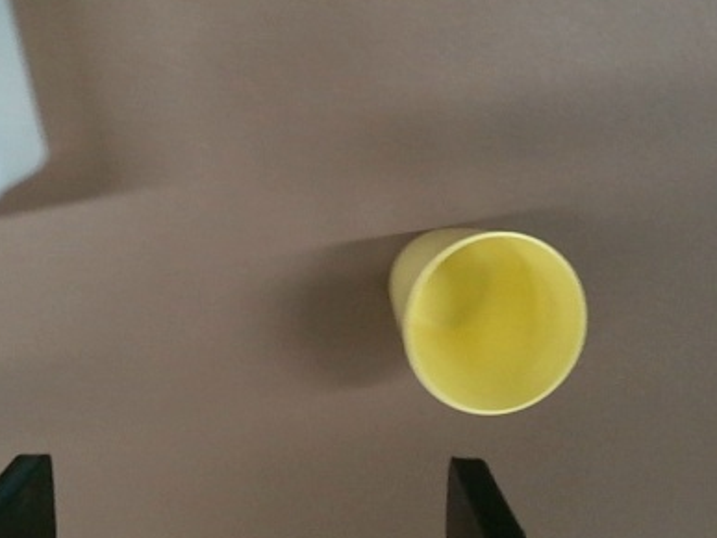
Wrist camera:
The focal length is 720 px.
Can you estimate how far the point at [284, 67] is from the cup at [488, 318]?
Approximately 16.2 centimeters
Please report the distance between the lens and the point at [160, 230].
Approximately 35.2 centimeters
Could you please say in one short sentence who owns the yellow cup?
Sorry, I can't tell from the photo who owns it.
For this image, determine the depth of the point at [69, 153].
Approximately 33.8 centimeters
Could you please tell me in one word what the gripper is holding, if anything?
Nothing
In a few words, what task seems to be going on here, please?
Possibly reaching for a yellow cup
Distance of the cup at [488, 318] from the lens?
Approximately 37.4 centimeters
